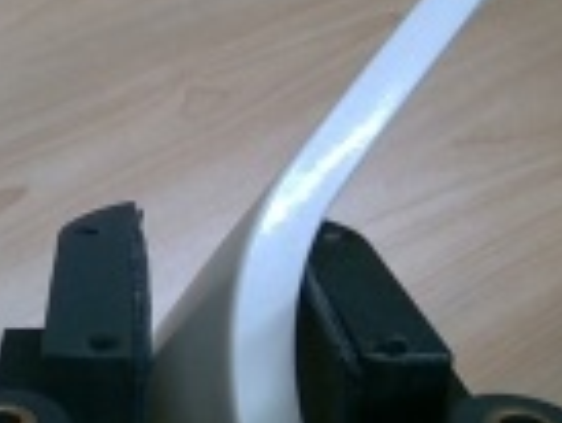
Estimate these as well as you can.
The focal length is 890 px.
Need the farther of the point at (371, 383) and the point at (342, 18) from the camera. The point at (342, 18).
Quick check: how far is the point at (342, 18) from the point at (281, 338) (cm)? 28.6 cm.
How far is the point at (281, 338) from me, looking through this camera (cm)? 8.5 cm.
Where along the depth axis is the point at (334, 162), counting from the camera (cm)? 9.8 cm.
